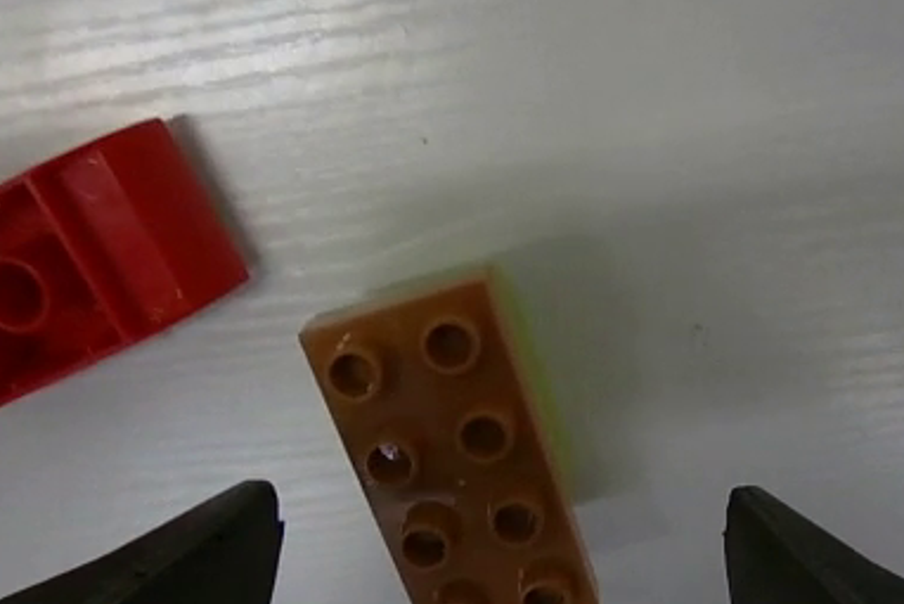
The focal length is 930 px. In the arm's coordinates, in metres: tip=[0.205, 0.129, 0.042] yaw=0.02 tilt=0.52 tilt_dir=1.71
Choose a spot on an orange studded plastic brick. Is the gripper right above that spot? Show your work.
Orange studded plastic brick: at (422, 380)
Where the gripper would land: (497, 505)
Gap right in the image: about -0.011 m
Gap up in the image: about 0.022 m
Image right, in the arm's axes = (cos(yaw), sin(yaw)) = (cos(0.02), sin(0.02)) = (1.000, 0.020)
Image up, in the arm's axes = (-sin(yaw), cos(yaw)) = (-0.020, 1.000)
Move = gap right * image right + gap up * image up = -0.011 * (1.000, 0.020) + 0.022 * (-0.020, 1.000) = (-0.011, 0.022) m
Target = tip + move = (0.205, 0.129) + (-0.011, 0.022) = (0.194, 0.151) m
Distance to move = sqrt((-0.011)^2 + 0.022^2) = 0.025 m
Lined up (within 0.02 m)? 0.025 >= 0.02, so no
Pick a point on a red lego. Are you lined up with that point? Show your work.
Red lego: at (91, 252)
Where the gripper would land: (497, 505)
Gap right in the image: about -0.066 m
Gap up in the image: about 0.039 m
Image right, in the arm's axes = (cos(yaw), sin(yaw)) = (cos(0.02), sin(0.02)) = (1.000, 0.020)
Image up, in the arm's axes = (-sin(yaw), cos(yaw)) = (-0.020, 1.000)
Move = gap right * image right + gap up * image up = -0.066 * (1.000, 0.020) + 0.039 * (-0.020, 1.000) = (-0.067, 0.038) m
Target = tip + move = (0.205, 0.129) + (-0.067, 0.038) = (0.138, 0.167) m
Distance to move = sqrt((-0.067)^2 + 0.038^2) = 0.077 m
Lined up (within 0.02 m)? 0.077 >= 0.02, so no
